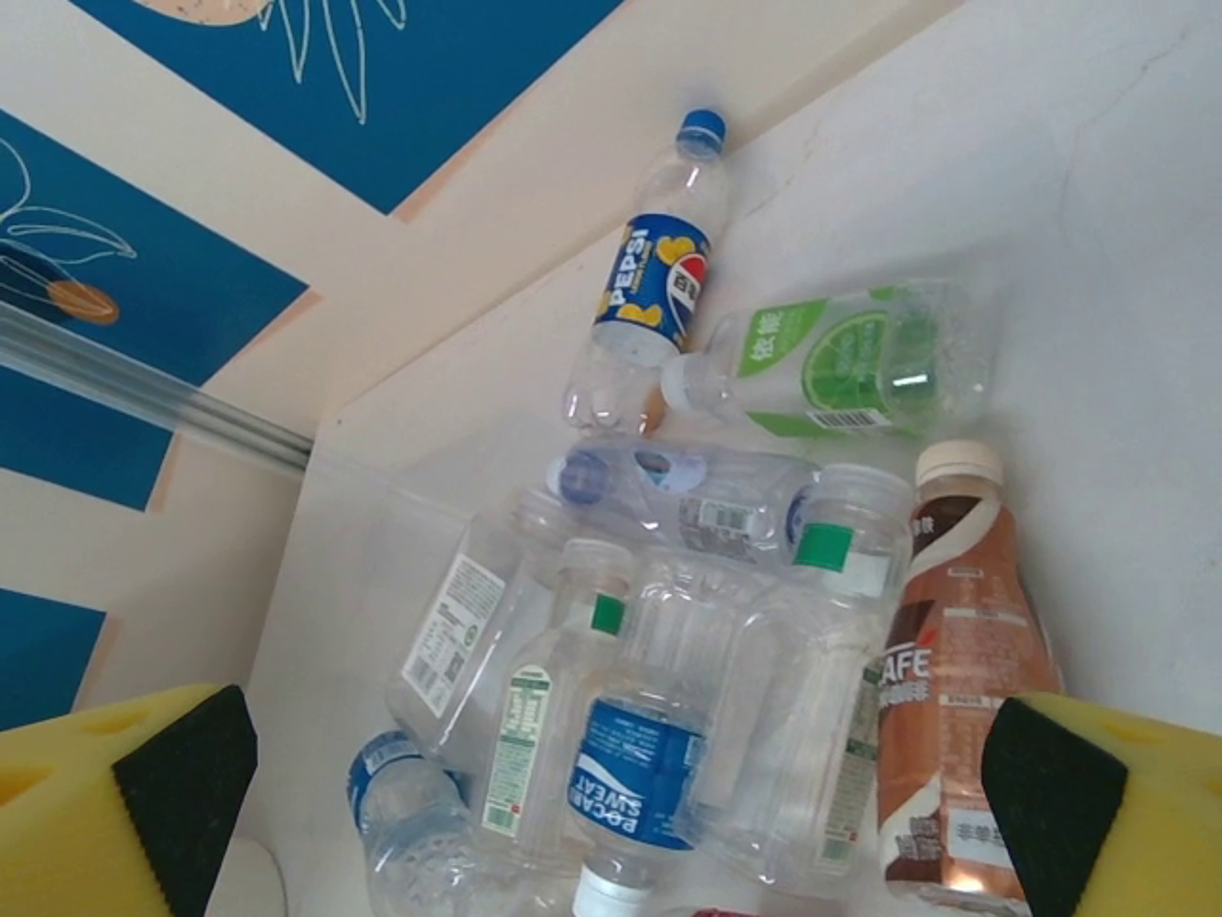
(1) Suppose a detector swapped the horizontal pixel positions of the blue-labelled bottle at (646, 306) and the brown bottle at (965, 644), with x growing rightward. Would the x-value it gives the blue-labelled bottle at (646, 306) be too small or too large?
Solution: too large
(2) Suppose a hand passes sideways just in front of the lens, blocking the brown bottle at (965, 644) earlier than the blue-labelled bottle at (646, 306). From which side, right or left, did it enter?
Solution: right
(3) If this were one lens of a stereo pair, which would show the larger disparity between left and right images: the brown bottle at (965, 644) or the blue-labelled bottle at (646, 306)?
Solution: the brown bottle
